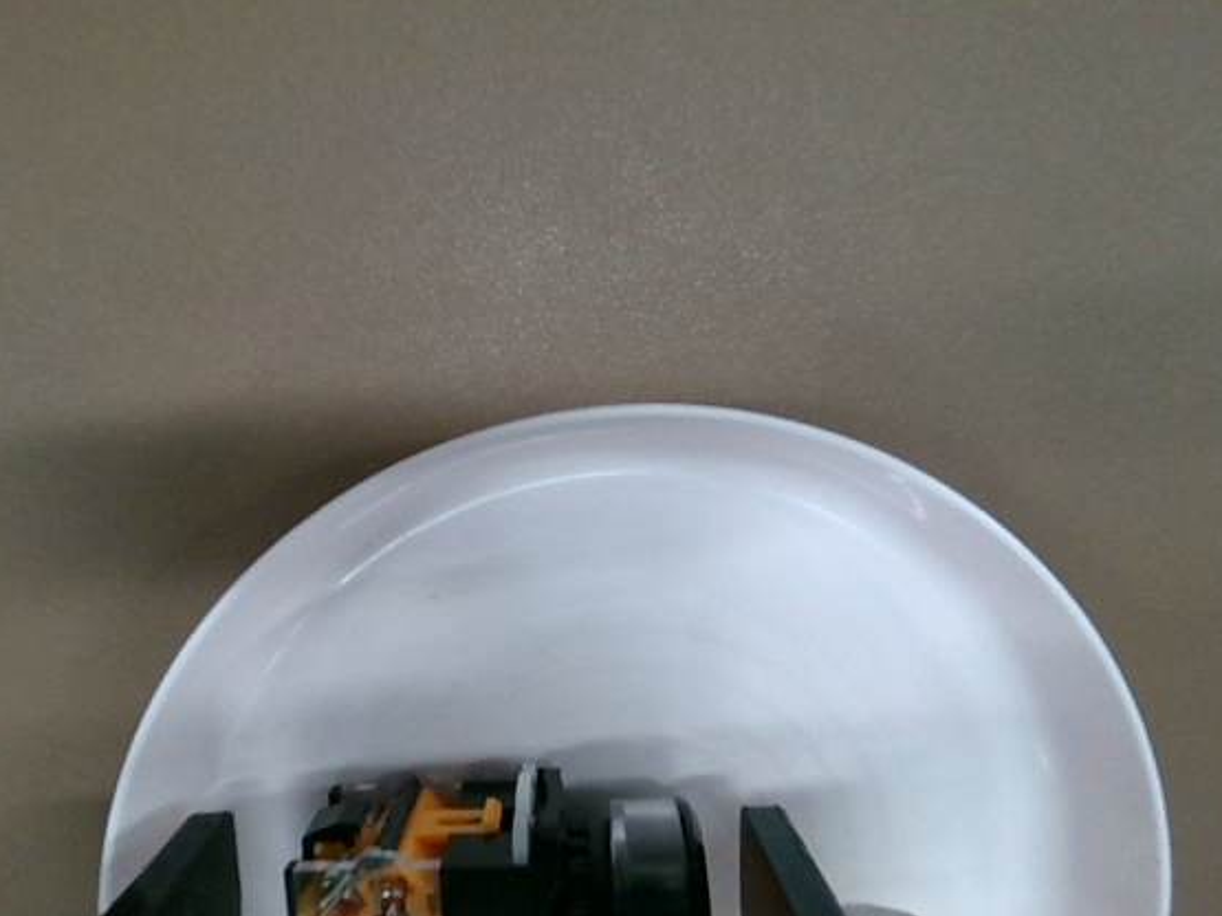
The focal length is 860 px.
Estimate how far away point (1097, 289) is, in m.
0.15
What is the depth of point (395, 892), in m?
0.14
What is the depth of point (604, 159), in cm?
14.6
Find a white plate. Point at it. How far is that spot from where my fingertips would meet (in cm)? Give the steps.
Where the fingertips would meet: at (488, 824), depth ~ 16.4 cm
White plate: at (727, 608), depth ~ 15.4 cm
Ahead = object depth - fingertip depth = 15.4 - 16.4 = -1.0 cm
Right of the fingertips ~ 4.4 cm
Down from the fingertips ~ -4.3 cm
Straight-line distance = sqrt(ahead**2 + right**2 + down**2) = sqrt((-1.0)**2 + 4.4**2 + (-4.3)**2) = 6.2 cm
